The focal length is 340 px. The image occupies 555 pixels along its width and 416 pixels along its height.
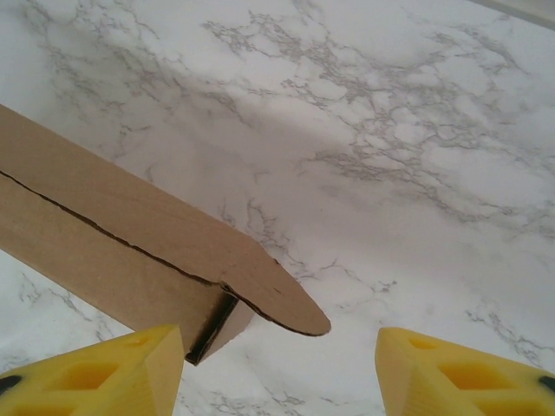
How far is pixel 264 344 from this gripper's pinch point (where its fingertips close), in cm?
19.8

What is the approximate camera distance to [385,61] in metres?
0.364

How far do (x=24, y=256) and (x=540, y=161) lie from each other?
1.363 ft

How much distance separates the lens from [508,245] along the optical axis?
306mm

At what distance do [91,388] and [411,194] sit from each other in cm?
30.3

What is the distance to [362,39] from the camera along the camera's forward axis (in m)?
0.373

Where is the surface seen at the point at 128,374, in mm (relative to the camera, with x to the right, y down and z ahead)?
(-28, 31, 65)

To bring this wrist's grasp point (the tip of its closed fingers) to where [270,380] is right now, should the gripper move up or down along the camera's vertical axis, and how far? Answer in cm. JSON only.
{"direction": "down", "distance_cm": 9.8}

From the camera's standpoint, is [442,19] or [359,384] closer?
[359,384]

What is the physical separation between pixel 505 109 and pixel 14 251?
42.0 centimetres

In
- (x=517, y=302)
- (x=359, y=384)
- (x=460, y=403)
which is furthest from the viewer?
(x=517, y=302)

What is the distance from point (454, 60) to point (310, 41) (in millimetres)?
158

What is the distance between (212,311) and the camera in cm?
13.0

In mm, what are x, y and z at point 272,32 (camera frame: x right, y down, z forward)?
(-5, -196, 374)

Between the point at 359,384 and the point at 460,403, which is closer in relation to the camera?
the point at 460,403

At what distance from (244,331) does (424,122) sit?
0.264 metres

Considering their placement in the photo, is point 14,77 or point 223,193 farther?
point 14,77

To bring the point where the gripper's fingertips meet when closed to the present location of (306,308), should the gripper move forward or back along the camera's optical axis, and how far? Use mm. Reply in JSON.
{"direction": "forward", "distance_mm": 29}

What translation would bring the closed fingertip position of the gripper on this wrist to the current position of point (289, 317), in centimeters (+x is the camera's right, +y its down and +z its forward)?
(0.3, -0.2, 1.4)

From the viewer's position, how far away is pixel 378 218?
0.311m

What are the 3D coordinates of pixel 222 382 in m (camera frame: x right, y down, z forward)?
(-0.043, 0.136, 0.268)

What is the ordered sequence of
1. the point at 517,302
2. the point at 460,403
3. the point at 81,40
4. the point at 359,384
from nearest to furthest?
the point at 460,403
the point at 359,384
the point at 517,302
the point at 81,40

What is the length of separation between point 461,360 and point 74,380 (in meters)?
0.080

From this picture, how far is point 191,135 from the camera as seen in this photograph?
33.3cm

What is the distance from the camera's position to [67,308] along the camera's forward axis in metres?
0.282

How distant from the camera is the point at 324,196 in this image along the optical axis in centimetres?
31.7

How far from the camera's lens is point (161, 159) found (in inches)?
12.80
